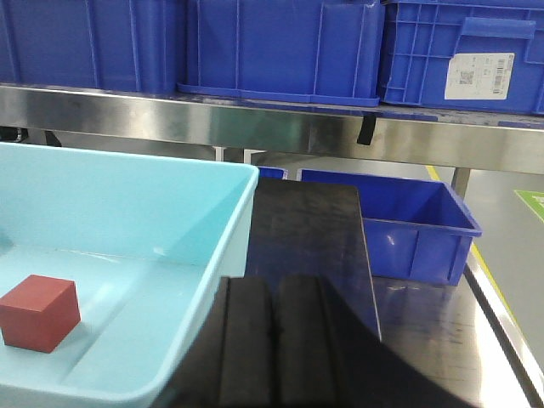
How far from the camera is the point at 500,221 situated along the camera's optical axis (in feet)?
6.79

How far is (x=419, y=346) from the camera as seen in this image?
88.7cm

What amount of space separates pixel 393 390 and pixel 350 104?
26.07 inches

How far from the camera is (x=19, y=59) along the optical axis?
648mm

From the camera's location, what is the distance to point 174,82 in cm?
70.5

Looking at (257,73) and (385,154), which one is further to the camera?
(257,73)

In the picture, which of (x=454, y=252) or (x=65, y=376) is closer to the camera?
(x=65, y=376)

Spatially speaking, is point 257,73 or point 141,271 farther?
point 257,73

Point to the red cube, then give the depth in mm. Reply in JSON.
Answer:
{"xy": [38, 314], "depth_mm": 261}

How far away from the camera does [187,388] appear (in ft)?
0.24

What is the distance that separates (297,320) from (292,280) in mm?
15

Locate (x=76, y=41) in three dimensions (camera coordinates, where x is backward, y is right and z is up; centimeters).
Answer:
(-62.7, -28.8, 21.9)

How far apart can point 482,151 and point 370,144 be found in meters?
0.14

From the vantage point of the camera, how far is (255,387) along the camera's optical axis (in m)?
0.07

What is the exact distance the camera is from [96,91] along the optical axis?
594 mm

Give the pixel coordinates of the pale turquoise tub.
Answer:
(248, 178)

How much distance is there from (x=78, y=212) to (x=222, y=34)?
1.429 feet

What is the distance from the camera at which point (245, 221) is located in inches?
11.90

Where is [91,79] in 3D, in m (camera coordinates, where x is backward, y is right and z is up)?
(-0.645, -0.275, 0.167)
